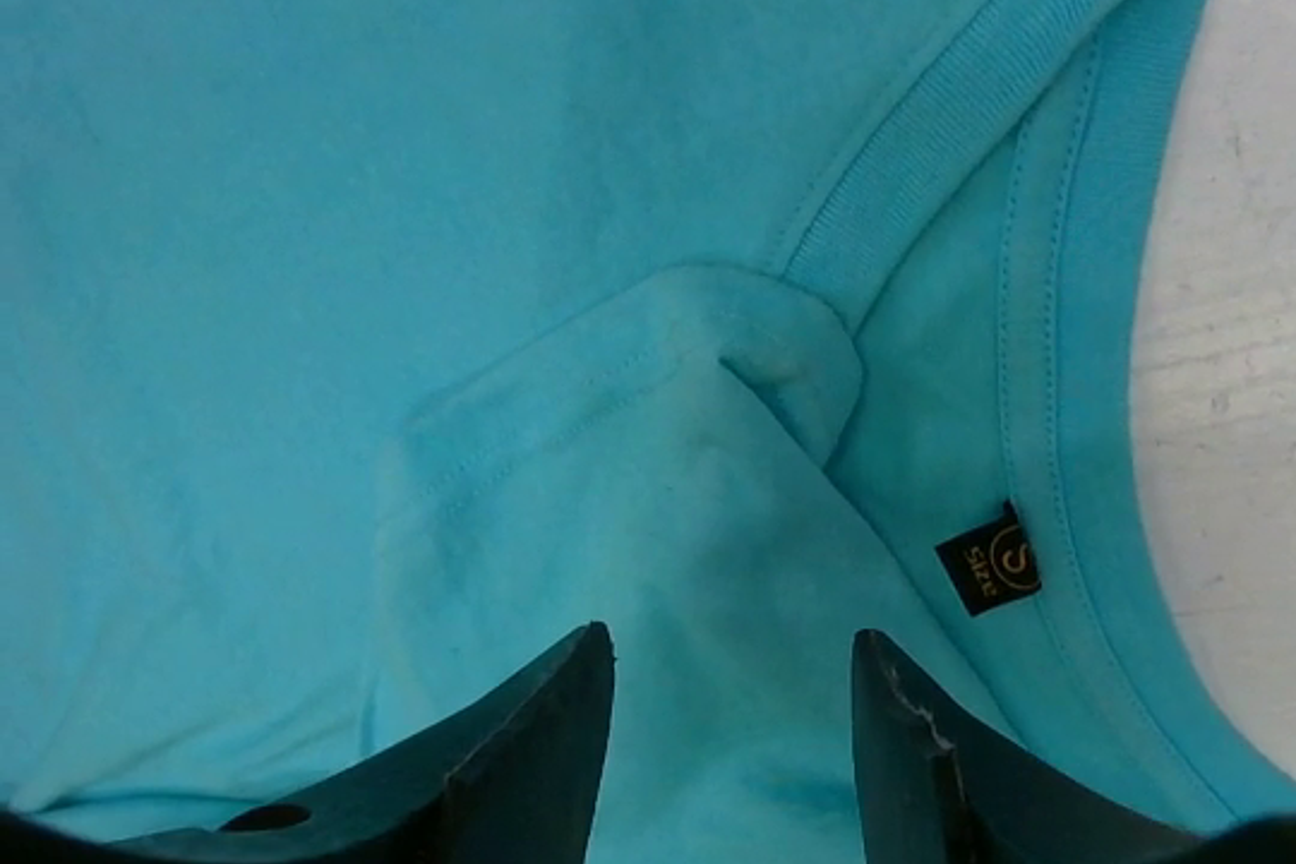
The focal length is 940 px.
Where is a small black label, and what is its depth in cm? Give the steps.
Pixel: (990, 562)
Opposite edges: (954, 582), (1027, 546)
Size in pixels = √((1027 - 954)² + (582 - 546)²) = 81 px
Actual size ≈ 1.5 cm
Distance = focal length · actual size / size in pixels = 940 · 1.5 / 81 = 17.4 cm
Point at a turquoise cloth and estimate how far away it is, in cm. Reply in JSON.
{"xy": [466, 306], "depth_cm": 19.3}
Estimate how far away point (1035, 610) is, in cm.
18.6
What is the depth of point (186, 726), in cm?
27.8
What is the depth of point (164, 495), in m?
0.242
